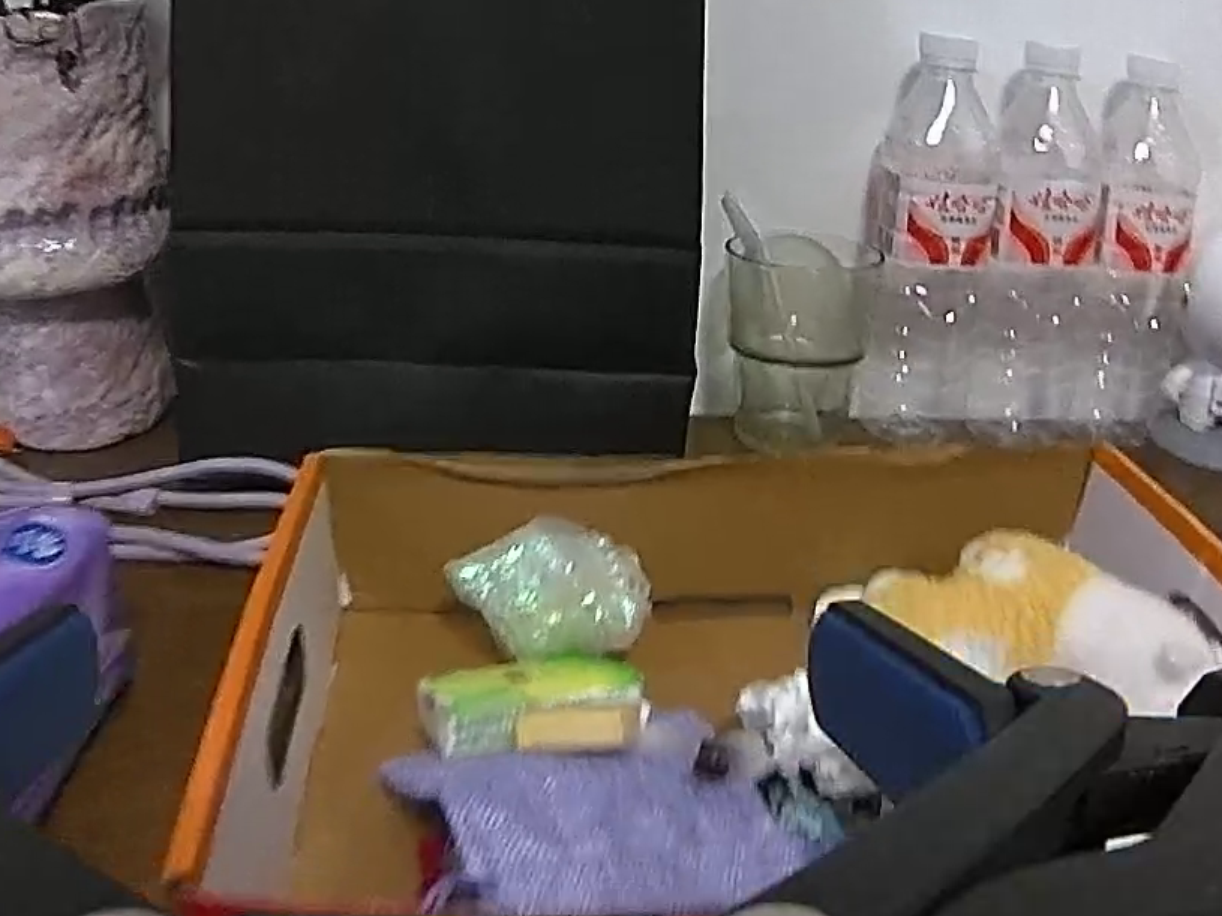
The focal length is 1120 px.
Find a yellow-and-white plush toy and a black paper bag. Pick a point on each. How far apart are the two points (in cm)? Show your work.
Yellow-and-white plush toy: pixel (1032, 616), depth: about 33.2 cm
Black paper bag: pixel (440, 125), depth: about 51.5 cm
Difference in the image plane: about 27.8 cm
Depth difference = 51.5 - 33.2 = 18.3 cm
Distance = sqrt(difference in the image plane^2 + depth difference^2) = sqrt(27.8^2 + 18.3^2) = 33.3 cm
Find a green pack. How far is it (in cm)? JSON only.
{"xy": [530, 705], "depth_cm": 33.2}
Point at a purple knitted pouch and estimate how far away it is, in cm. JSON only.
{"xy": [594, 814], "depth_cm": 27.3}
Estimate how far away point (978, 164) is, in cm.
55.0
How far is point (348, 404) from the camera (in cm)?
55.1
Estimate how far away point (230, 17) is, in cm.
50.8
